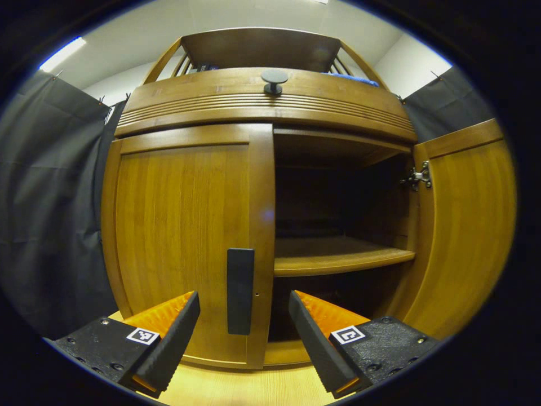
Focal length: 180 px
point 313,123 camera range = 24.2 centimetres.
the shoe cabinet seen at 258,107 camera distance = 23.3 centimetres.
est. distance the shoe cabinet seen at 258,107 to point 313,123 = 8.6 centimetres.
dist point 269,73 to point 335,293 = 76.8 centimetres.
